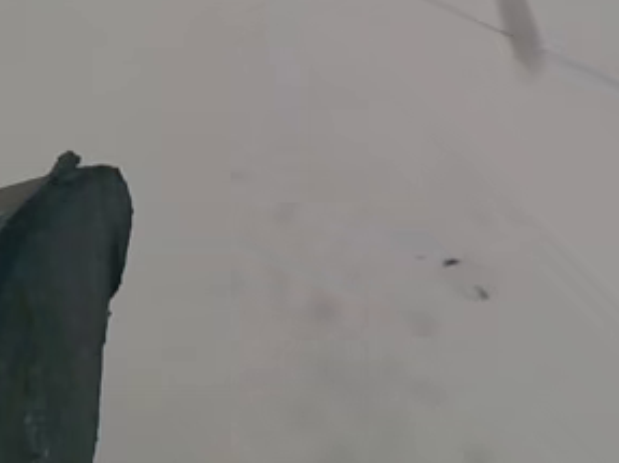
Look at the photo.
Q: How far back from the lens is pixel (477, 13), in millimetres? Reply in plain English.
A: The range from the camera to pixel (477, 13) is 351 millimetres.
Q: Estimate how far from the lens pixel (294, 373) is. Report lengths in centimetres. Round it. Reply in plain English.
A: The estimated depth of pixel (294, 373) from the camera is 20 centimetres.
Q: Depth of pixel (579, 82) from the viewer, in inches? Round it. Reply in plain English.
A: The distance from the camera to pixel (579, 82) is 13 inches.
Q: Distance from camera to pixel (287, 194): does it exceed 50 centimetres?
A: Nope.
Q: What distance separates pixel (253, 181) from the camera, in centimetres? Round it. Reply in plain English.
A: Relative to the camera, pixel (253, 181) sits at a depth of 24 centimetres.
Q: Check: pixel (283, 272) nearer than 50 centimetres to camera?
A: Yep.
